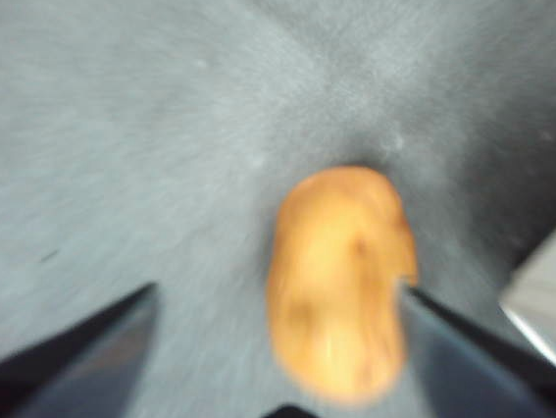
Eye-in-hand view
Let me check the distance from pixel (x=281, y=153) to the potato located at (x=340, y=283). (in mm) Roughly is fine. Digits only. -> 79
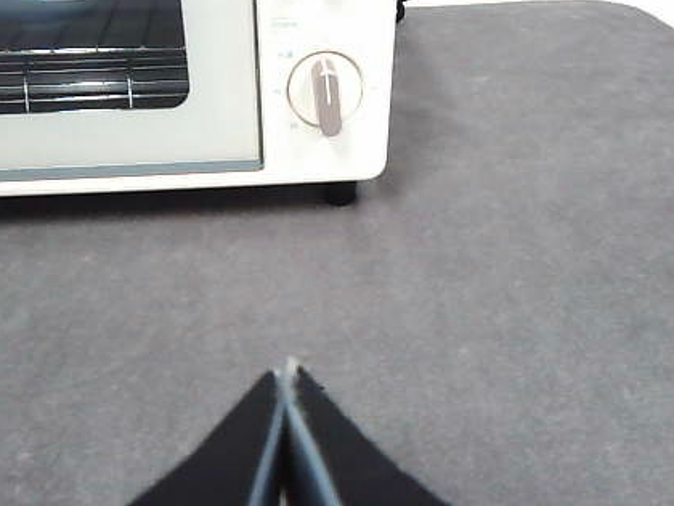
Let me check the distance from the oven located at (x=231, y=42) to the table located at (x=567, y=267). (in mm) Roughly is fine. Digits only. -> 197
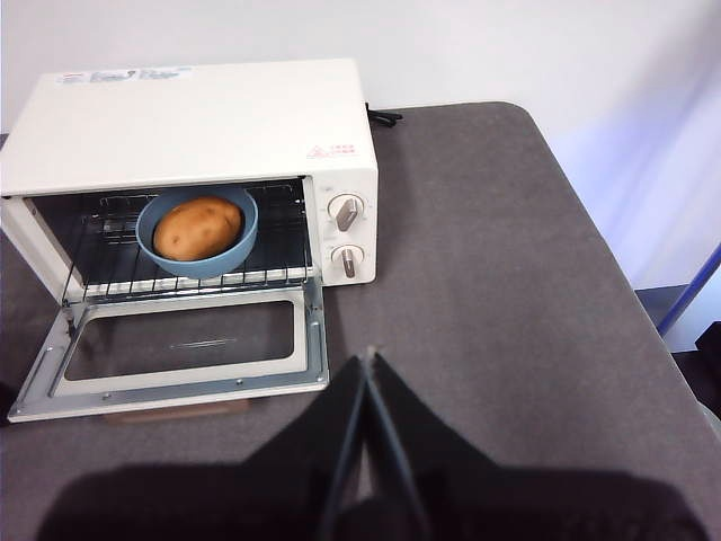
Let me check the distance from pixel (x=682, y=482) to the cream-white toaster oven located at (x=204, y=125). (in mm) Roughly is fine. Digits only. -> 594
